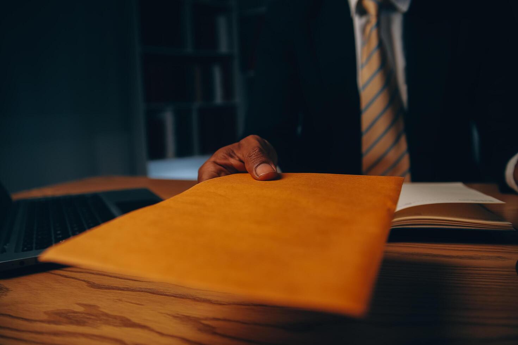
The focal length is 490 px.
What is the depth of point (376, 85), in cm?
104.4
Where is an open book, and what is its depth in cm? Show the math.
Pixel: (445, 208)
Edge pixels: (398, 202), (512, 224)
Apparent size = √((512 − 398)² + (224 − 202)²) = 116 px
Actual size ≈ 14.1 cm
Depth = focal length × actual size ÷ apparent size = 490 × 14.1 ÷ 116 = 59.6 cm
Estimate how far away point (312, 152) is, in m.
1.085
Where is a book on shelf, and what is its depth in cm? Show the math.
Pixel: (222, 33)
Edge pixels: (221, 14), (224, 52)
Apparent size = √((224 − 221)² + (52 − 14)²) = 38 px
Actual size ≈ 18.5 cm
Depth = focal length × actual size ÷ apparent size = 490 × 18.5 ÷ 38 = 238.6 cm
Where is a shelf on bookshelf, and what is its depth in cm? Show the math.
Pixel: (186, 51)
Edge pixels: (140, 49), (232, 55)
Apparent size = √((232 − 140)² + (55 − 49)²) = 92 px
Actual size ≈ 40.8 cm
Depth = focal length × actual size ÷ apparent size = 490 × 40.8 ÷ 92 = 217.3 cm
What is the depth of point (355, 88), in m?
1.045
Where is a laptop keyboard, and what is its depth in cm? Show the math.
Pixel: (61, 219)
Edge pixels: (24, 232), (105, 204)
Apparent size = √((105 − 24)² + (232 − 204)²) = 86 px
Actual size ≈ 11.5 cm
Depth = focal length × actual size ÷ apparent size = 490 × 11.5 ÷ 86 = 65.5 cm
